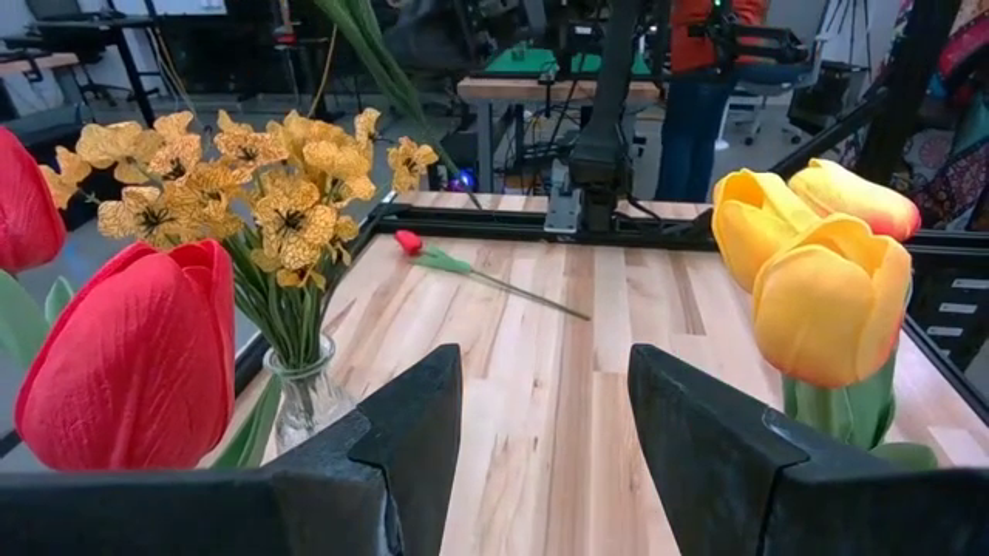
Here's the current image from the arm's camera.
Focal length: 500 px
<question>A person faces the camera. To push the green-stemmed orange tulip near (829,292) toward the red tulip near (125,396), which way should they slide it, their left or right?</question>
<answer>right</answer>
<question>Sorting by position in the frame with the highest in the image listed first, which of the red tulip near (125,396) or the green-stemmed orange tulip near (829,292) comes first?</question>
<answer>the green-stemmed orange tulip</answer>
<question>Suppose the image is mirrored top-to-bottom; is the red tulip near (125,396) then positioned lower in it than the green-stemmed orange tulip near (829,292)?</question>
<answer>no</answer>
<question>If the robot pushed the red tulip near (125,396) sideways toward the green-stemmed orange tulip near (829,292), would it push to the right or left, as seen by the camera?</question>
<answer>right</answer>
